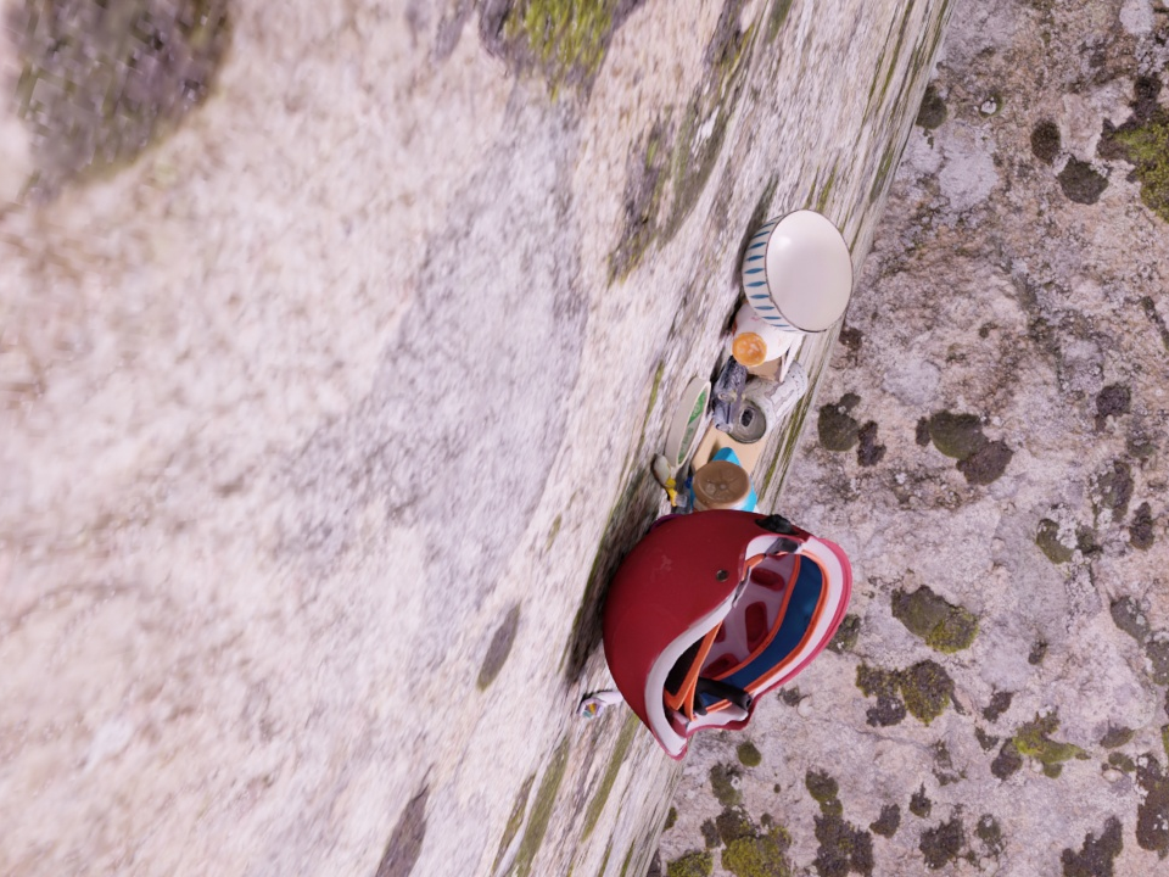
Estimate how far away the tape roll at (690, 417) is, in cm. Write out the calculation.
Opposite edges: (701, 377), (674, 468)
Actual size: about 8.7 cm
Apparent size = sqrt((701 - 674)^2 + (468 - 377)^2) = 95 px
Focal length: about 1120 px
Depth = focal length * actual size / apparent size = 1120 * 8.7 / 95 = 102.6 cm
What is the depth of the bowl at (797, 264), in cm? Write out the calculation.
Opposite edges: (797, 210), (797, 332)
Actual size: about 11.6 cm
Apparent size = 332 - 210 = 122 px
Depth = focal length * actual size / apparent size = 1120 * 11.6 / 122 = 106.5 cm
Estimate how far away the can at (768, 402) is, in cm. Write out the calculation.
Opposite edges: (730, 436), (801, 366)
Actual size: about 11.5 cm
Apparent size = sqrt((801 - 730)^2 + (436 - 366)^2) = 100 px
Depth = focal length * actual size / apparent size = 1120 * 11.5 / 100 = 128.8 cm
